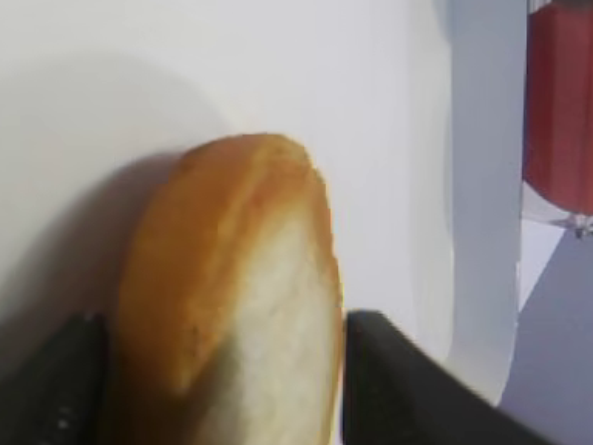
Input: Between pixel [318, 438] and pixel [233, 78], how far is it? I need it in centimetres.
Output: Approx. 7.8 cm
Input: What distance separates pixel [318, 438] from the camera? I need it in centimetres.
Output: Approx. 12.8 cm
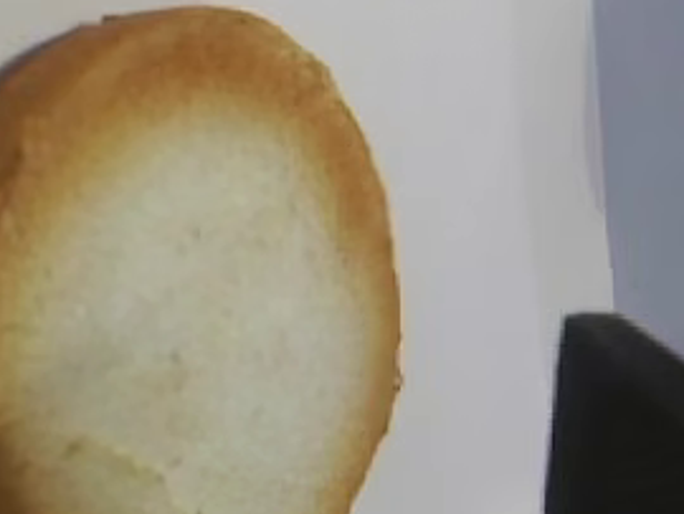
Input: Between pixel [505, 381] and pixel [510, 226], how far is it? I need it in centimetres.
Output: Approx. 3.7 cm
Input: What distance separates pixel [505, 381] from the camera? I need it in centimetres.
Output: Approx. 29.3 cm
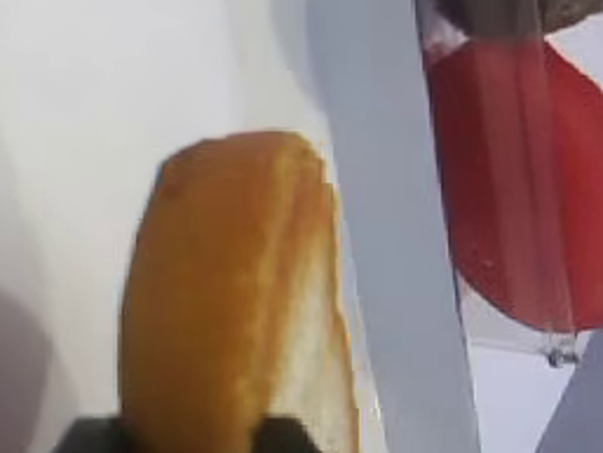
Input: Between pixel [278, 381] and pixel [102, 224], how far is it? I need it in centimetres.
Output: Approx. 9.7 cm
Input: What distance separates pixel [102, 224] from the camera? I need it in centimetres.
Output: Approx. 20.7 cm
